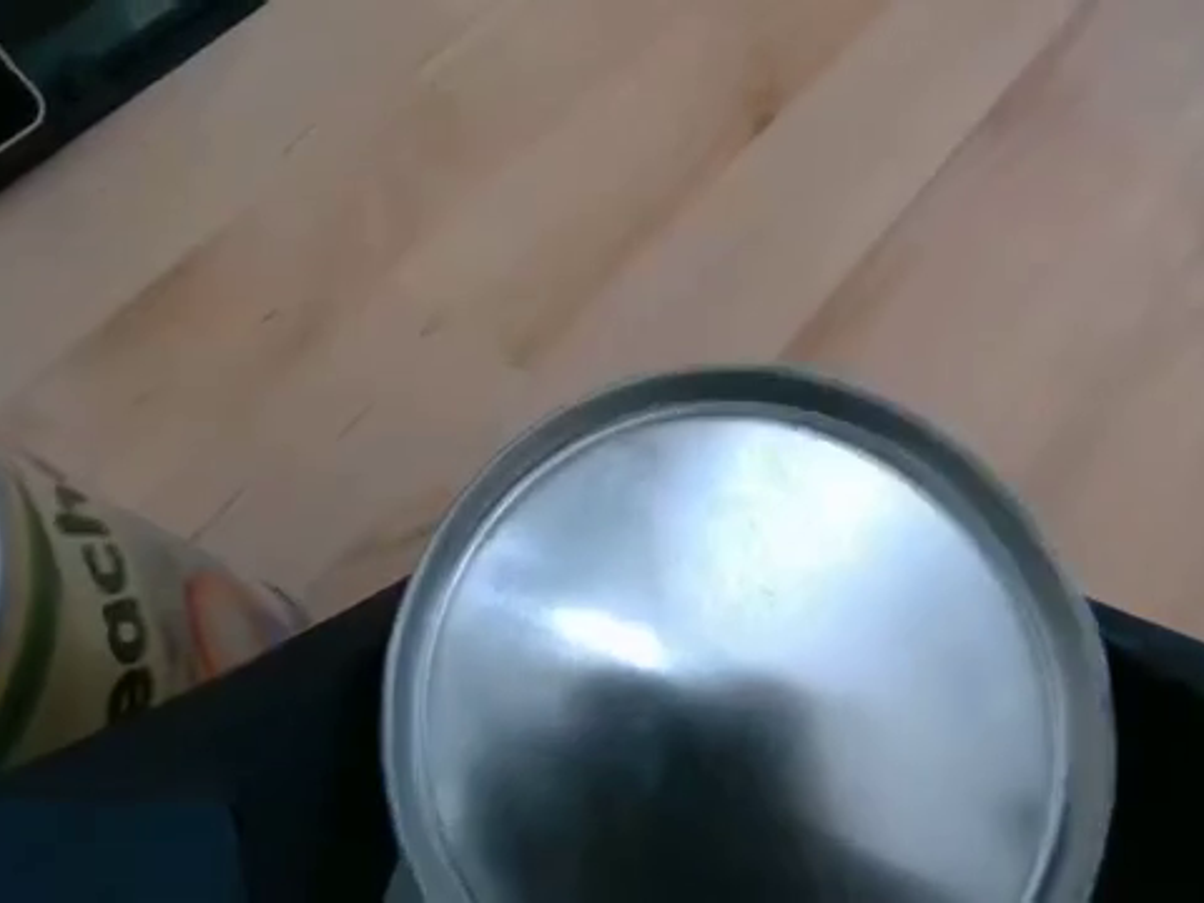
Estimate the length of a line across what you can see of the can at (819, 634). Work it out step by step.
Real size ~ 6.7 cm
Edge pixels: (394, 637), (1096, 633)
Size in pixels = sqrt((1096 - 394)**2 + (637 - 633)**2) = 702 px
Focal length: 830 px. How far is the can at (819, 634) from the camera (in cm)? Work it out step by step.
Depth = focal length * real size / size in pixels = 830 * 6.7 / 702 = 7.9 cm
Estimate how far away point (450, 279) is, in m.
0.210
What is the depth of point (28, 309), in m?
0.204
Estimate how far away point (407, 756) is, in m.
0.075
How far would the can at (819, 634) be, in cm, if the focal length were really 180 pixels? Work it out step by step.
Depth = focal length * real size / size in pixels = 180 * 6.7 / 702 = 1.7 cm
